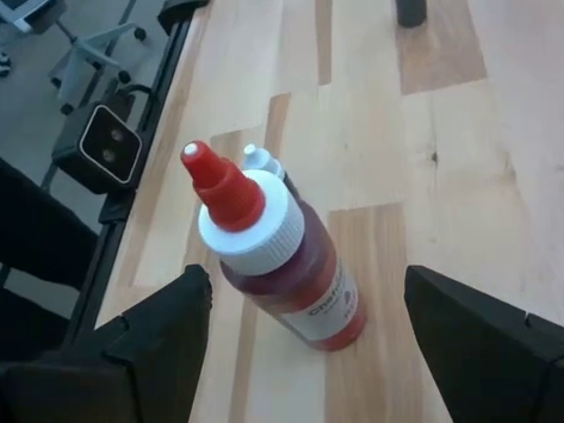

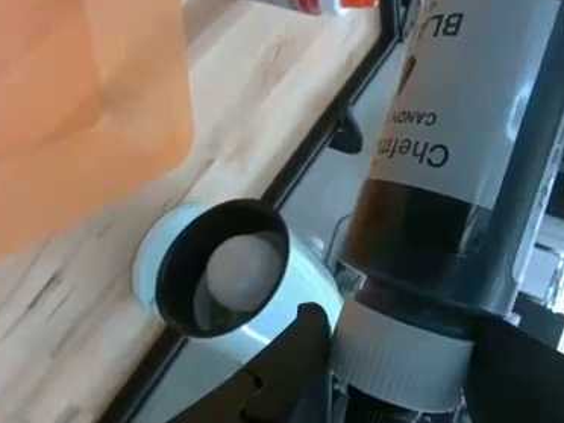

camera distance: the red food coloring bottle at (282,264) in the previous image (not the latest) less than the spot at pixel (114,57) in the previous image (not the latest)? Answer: Yes
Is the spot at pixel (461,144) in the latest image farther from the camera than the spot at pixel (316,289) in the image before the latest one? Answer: No
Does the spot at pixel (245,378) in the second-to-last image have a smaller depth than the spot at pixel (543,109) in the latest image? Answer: No
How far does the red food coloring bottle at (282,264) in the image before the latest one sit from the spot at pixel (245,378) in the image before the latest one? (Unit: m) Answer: 0.095 m
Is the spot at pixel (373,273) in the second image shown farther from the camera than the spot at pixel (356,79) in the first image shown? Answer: No
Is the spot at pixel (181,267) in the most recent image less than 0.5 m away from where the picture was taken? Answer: Yes
